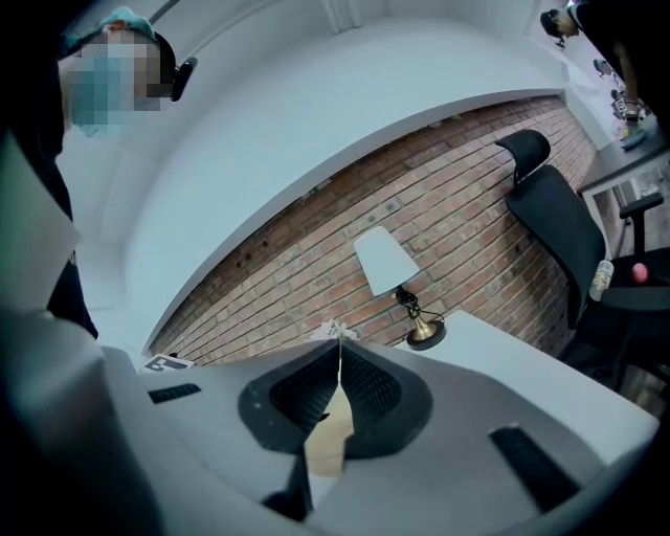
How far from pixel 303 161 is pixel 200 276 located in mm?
798

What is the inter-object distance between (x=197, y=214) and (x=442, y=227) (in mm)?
1138

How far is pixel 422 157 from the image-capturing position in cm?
54.3

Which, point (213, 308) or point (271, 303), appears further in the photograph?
point (213, 308)

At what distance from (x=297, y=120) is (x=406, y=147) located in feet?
1.596

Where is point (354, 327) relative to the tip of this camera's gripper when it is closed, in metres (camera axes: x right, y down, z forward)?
(0.071, 0.187, 0.475)

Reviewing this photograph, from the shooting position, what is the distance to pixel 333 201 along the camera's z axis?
2.056 ft

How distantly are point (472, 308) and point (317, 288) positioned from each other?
60.8cm

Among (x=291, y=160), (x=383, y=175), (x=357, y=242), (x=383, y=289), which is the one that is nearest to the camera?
(x=383, y=289)

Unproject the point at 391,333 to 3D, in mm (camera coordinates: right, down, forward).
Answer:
(200, 257, 548)

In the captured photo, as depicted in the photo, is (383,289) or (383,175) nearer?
(383,289)

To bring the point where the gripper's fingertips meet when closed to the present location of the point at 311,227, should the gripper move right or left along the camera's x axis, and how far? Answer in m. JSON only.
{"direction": "left", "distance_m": 0.102}

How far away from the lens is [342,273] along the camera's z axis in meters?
0.603

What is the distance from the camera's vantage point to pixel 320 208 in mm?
638

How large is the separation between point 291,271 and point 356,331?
0.360 metres

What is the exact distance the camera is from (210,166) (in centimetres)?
64.8

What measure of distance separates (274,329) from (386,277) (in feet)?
1.814

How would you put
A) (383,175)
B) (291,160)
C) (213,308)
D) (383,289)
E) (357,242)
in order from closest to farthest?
(383,289), (357,242), (291,160), (383,175), (213,308)

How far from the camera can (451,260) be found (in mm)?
507

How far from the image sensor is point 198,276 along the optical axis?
0.697 meters

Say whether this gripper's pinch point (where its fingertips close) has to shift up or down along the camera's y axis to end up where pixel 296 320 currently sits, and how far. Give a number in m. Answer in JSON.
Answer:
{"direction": "down", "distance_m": 0.186}

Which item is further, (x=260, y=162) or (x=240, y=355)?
(x=240, y=355)

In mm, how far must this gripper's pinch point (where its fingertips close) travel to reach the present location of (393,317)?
511

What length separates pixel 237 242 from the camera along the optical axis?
65.7 centimetres

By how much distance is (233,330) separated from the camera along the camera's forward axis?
28.74 inches

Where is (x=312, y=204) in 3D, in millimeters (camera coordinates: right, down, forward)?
(-107, -258, 648)

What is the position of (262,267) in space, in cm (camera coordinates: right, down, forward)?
(-35.1, 1.3, 69.6)
